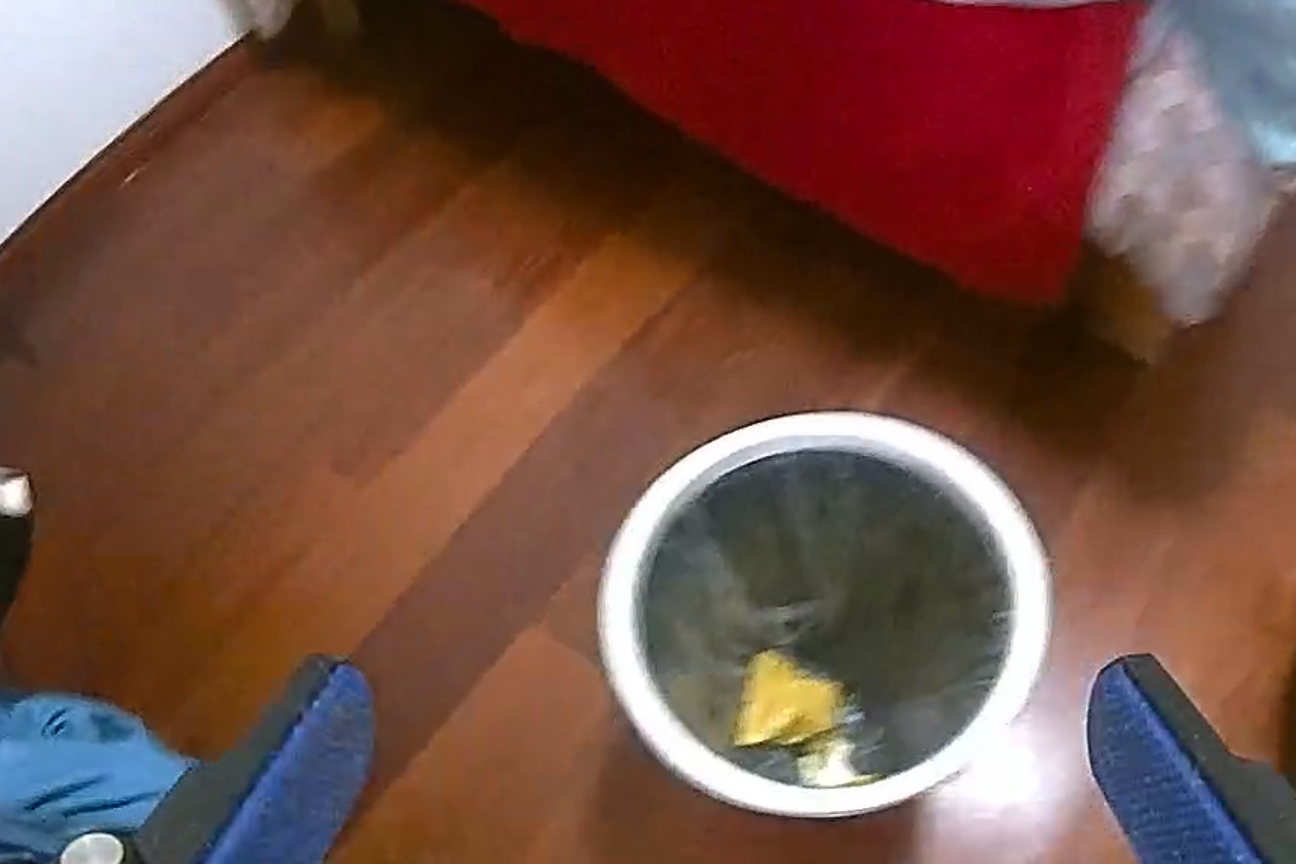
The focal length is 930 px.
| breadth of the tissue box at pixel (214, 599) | not in this picture |
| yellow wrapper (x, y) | (787, 703) |
